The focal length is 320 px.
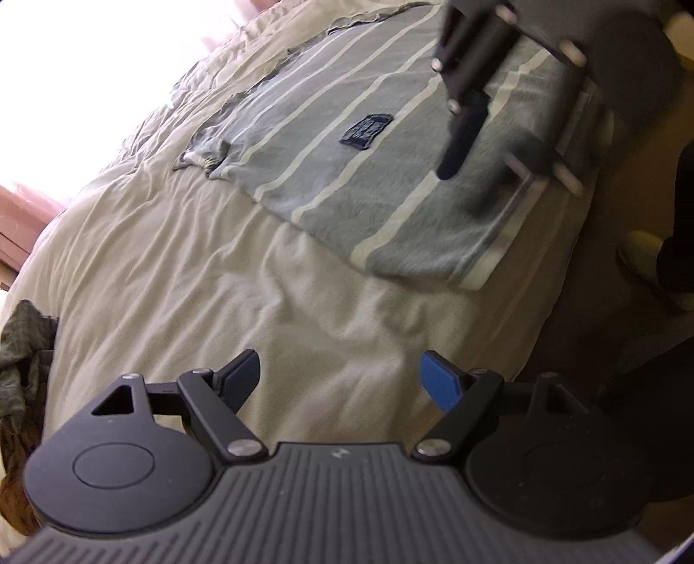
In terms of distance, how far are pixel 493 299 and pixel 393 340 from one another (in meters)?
0.069

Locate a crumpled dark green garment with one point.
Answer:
[22, 347]

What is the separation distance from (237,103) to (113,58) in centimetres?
156.9

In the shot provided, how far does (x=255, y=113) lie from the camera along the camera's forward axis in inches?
17.30

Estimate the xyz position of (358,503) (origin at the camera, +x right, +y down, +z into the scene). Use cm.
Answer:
(0.3, 3.7, 4.3)

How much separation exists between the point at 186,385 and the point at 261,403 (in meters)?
0.113

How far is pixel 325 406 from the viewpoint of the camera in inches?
7.16

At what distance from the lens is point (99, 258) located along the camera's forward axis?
36.6 cm

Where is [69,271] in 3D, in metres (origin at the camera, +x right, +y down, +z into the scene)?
(-0.419, -0.005, 0.373)

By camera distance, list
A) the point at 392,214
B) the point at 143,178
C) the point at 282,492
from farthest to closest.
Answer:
the point at 143,178, the point at 392,214, the point at 282,492

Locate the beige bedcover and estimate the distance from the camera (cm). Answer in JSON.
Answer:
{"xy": [195, 282], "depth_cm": 28.4}

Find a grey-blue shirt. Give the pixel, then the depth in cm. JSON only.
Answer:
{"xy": [347, 174], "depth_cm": 27.0}

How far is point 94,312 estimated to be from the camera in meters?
0.299

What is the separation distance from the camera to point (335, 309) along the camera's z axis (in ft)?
0.707

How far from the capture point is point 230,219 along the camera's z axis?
32.6cm

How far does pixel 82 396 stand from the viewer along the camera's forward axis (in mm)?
219

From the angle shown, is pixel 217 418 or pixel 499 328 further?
pixel 499 328

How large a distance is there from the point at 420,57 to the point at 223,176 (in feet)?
0.942

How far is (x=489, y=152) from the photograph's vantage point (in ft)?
0.713

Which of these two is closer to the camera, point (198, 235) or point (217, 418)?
point (217, 418)
